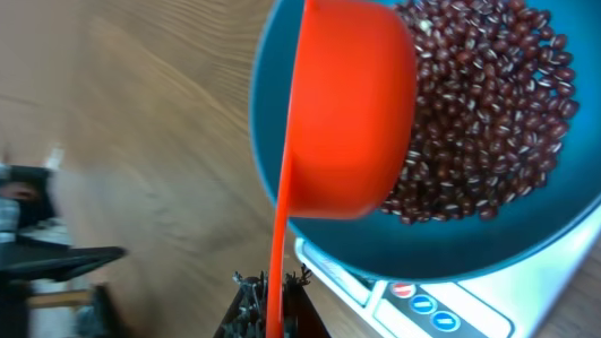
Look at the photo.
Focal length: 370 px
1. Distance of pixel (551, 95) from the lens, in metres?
Somewhere near 0.162 metres.
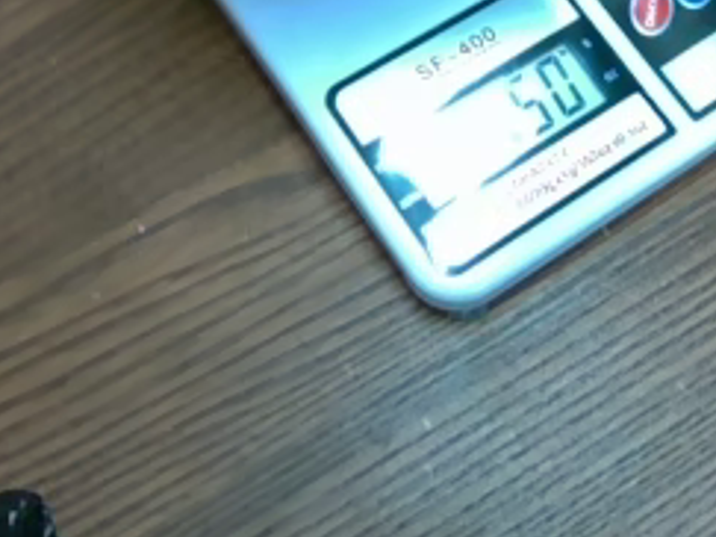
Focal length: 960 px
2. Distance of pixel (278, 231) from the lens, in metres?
Somewhere near 0.247 metres.
